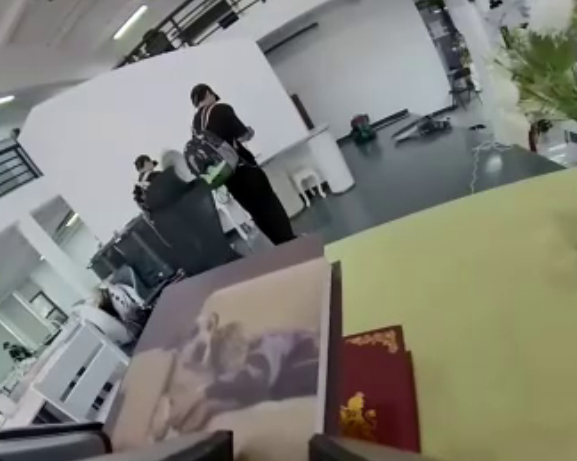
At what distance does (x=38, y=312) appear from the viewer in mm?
6161

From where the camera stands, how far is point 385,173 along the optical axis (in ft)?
9.93

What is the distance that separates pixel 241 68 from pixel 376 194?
6.810 ft

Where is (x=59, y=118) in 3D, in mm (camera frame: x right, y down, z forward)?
(-3284, -1879, 3243)

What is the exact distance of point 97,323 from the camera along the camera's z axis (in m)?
1.41

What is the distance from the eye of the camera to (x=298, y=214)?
3251mm

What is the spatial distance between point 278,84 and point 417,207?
2105mm

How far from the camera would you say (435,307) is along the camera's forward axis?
1.051 feet

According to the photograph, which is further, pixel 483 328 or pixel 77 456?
pixel 483 328

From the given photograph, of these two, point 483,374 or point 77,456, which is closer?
point 77,456

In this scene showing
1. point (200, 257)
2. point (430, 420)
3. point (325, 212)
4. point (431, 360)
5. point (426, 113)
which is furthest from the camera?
point (426, 113)

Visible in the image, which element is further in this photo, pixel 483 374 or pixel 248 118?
pixel 248 118

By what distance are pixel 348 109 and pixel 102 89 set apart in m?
4.22

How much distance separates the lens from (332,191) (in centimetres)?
322.2

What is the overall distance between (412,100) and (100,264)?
249.69 inches

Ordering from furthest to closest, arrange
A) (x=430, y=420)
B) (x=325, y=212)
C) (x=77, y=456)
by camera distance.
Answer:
1. (x=325, y=212)
2. (x=430, y=420)
3. (x=77, y=456)

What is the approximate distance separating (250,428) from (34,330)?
998.5 centimetres

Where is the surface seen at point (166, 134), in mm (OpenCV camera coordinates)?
(-1553, -1316, 3367)

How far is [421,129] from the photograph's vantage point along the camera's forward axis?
3688 mm

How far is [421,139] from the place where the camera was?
352.6 centimetres

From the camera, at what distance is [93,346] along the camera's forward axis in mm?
877

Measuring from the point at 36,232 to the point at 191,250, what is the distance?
3.79 m

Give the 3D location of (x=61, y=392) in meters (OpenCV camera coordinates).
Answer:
(-0.857, 0.554, 0.674)
